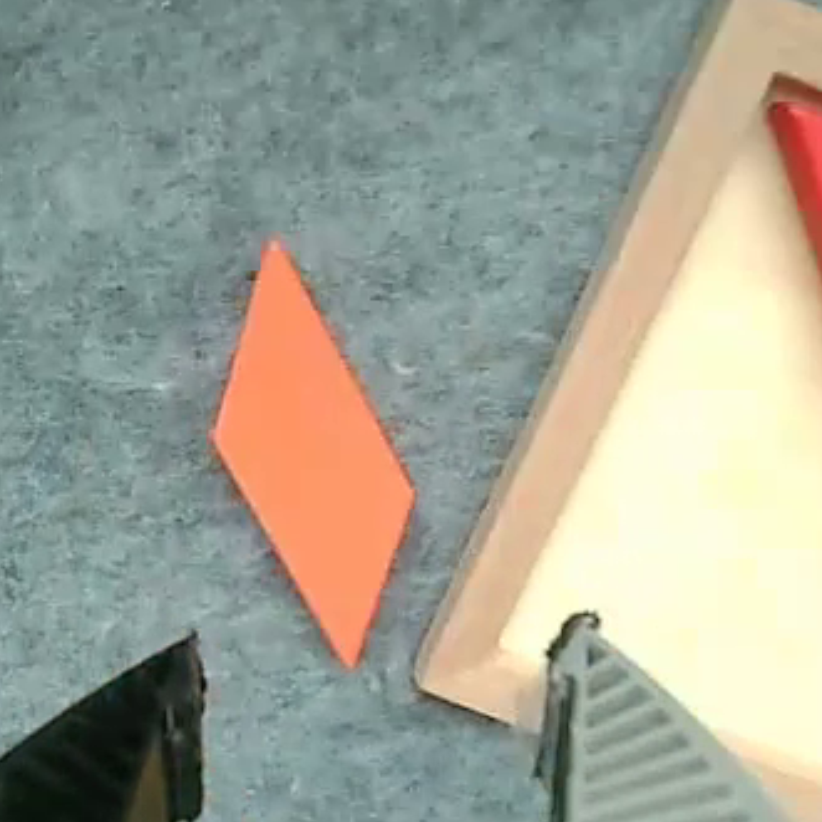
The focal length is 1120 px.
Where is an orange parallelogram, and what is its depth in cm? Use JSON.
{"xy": [311, 458], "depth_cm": 18.4}
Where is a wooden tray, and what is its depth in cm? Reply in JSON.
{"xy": [582, 388], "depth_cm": 17.9}
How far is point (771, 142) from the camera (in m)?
0.172
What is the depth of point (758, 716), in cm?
20.1
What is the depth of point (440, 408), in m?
0.191
